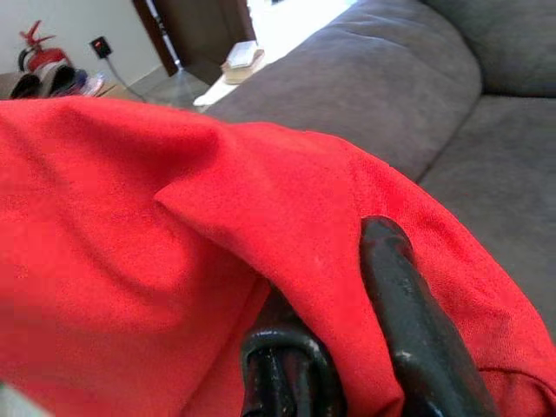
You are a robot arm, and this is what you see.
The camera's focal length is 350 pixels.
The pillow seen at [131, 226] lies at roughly 87 mm from the camera.
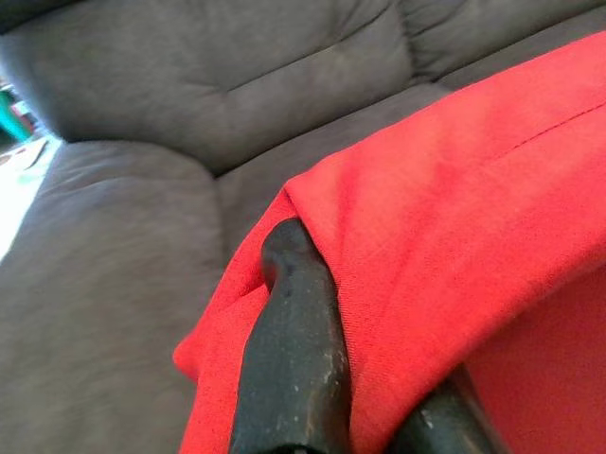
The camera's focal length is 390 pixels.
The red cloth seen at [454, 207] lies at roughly 63 mm from the camera.
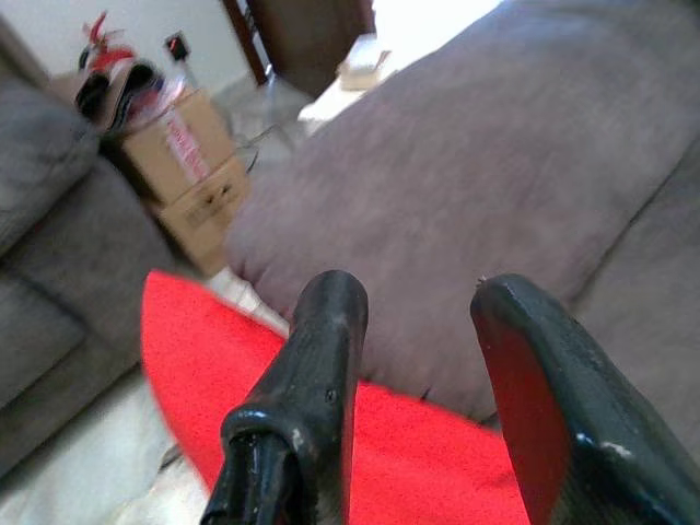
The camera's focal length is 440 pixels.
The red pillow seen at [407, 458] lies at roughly 230 mm from the camera.
